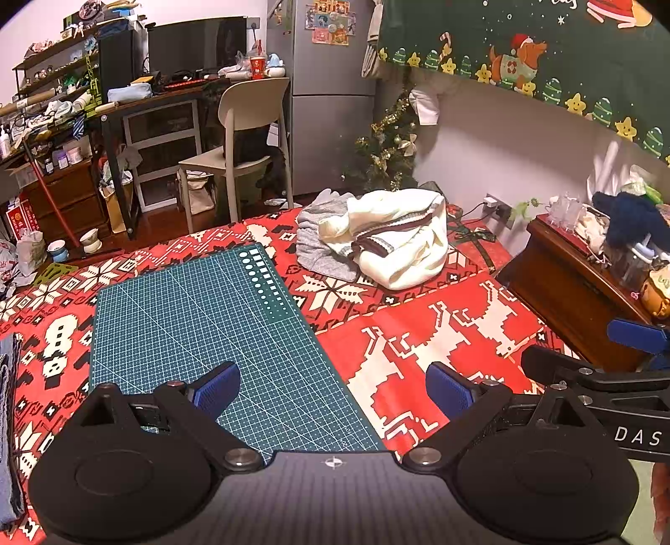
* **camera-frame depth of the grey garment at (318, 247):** 18.6 inches
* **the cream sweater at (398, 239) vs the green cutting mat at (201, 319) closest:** the green cutting mat
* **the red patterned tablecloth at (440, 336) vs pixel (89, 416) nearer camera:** pixel (89, 416)
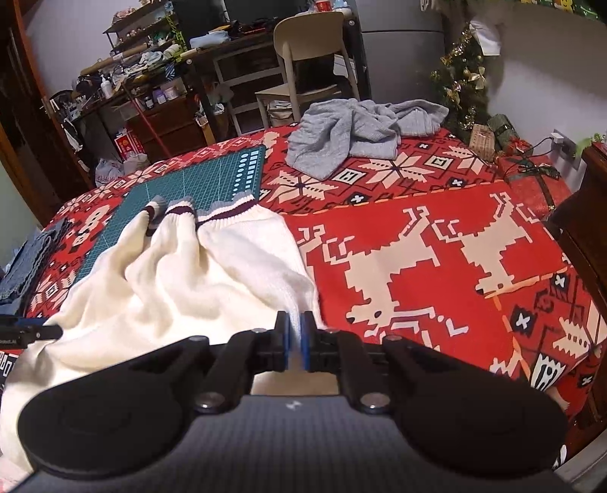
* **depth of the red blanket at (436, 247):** 9.2 inches
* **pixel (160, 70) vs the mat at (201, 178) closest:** the mat at (201, 178)
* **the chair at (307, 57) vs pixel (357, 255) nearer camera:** pixel (357, 255)
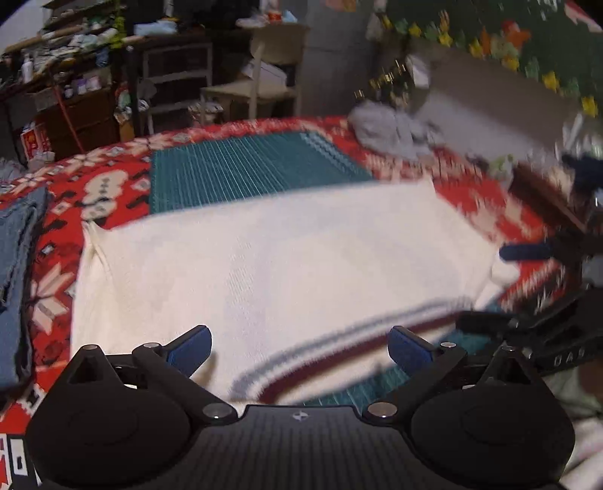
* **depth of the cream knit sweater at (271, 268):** 8.8 inches
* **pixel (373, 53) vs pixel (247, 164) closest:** pixel (247, 164)
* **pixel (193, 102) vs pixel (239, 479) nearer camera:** pixel (239, 479)
